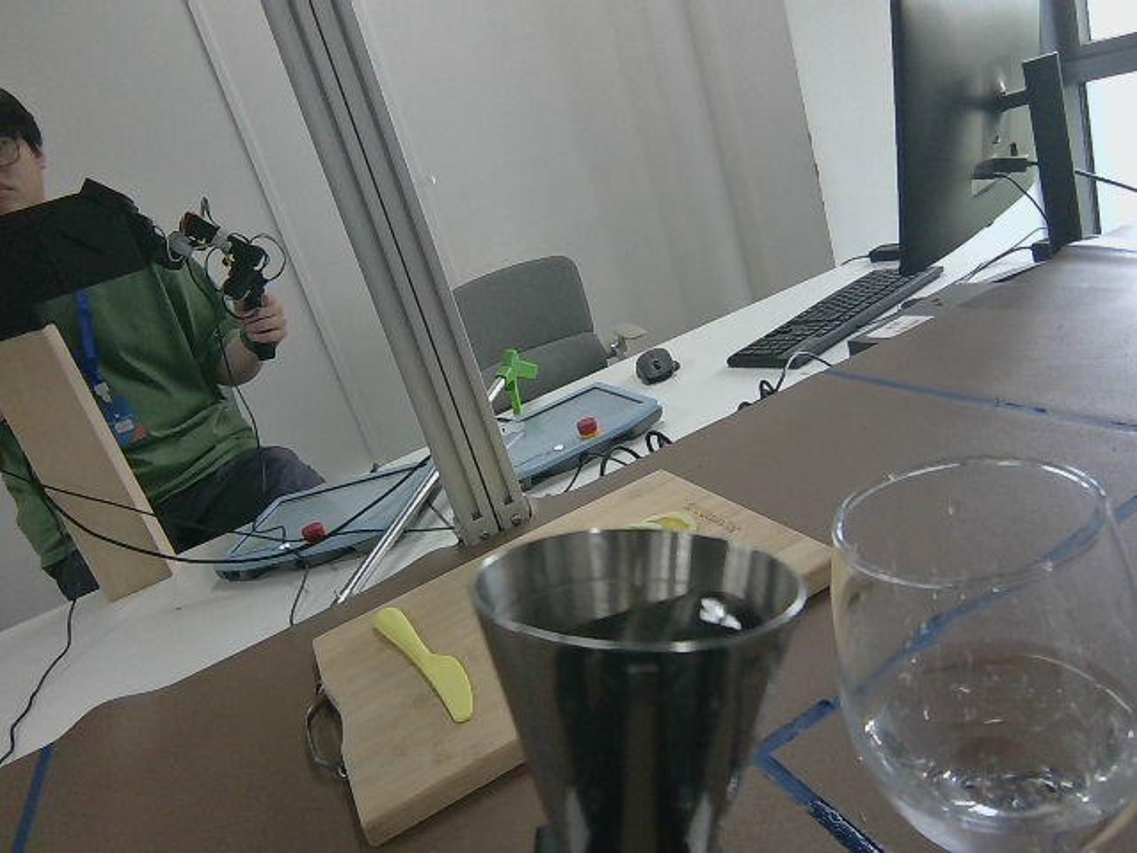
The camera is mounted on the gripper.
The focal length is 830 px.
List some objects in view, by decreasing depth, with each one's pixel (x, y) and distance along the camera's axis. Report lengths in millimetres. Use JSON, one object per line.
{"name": "gray office chair", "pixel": [539, 308], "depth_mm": 2428}
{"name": "black computer mouse", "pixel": [656, 365], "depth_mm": 1405}
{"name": "green plastic clamp", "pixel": [512, 368], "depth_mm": 1401}
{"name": "black keyboard", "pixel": [839, 315], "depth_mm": 1354}
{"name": "wooden cutting board", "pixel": [66, 439], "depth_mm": 1148}
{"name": "black computer monitor", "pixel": [976, 87], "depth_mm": 1080}
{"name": "yellow plastic knife", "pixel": [446, 674], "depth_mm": 533}
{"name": "wooden cutting board", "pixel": [402, 752], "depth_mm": 480}

